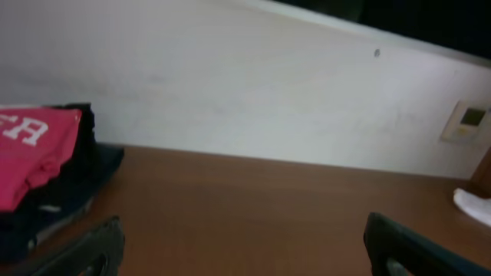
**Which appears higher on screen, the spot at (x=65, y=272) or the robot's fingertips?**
the robot's fingertips

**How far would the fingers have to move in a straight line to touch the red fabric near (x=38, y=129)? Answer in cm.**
41.1

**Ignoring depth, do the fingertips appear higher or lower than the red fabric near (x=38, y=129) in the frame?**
lower

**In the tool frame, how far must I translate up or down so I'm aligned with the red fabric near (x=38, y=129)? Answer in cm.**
down: 7.6

